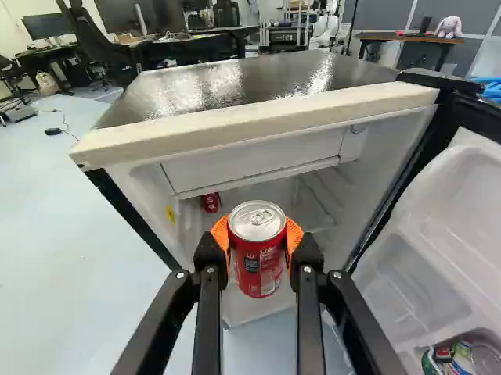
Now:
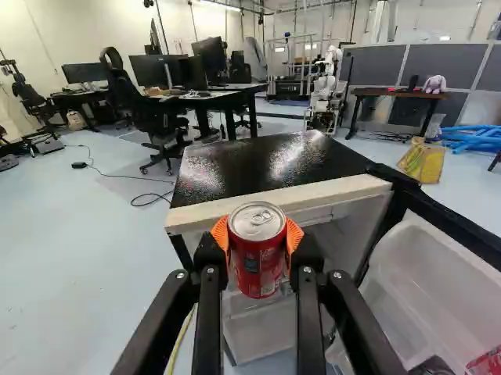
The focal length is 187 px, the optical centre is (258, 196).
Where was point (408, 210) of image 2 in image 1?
[461, 129]
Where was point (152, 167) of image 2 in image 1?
hidden
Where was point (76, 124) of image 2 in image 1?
[48, 88]
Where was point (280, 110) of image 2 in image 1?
hidden
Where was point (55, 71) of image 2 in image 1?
[17, 26]
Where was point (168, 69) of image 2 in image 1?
[140, 10]
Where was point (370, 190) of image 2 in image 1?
[409, 99]
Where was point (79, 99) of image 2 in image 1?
[46, 57]
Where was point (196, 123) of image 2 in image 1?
hidden
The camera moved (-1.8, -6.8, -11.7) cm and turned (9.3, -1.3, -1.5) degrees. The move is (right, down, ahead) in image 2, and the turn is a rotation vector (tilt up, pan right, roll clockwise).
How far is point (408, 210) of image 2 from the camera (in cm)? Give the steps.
Same point in image 1: (461, 129)
Lens distortion: too large to triangulate
Depth by eye: about 35.2 cm
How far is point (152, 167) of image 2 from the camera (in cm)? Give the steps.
Same point in image 1: hidden, so can't triangulate
Depth by eye: about 238.9 cm
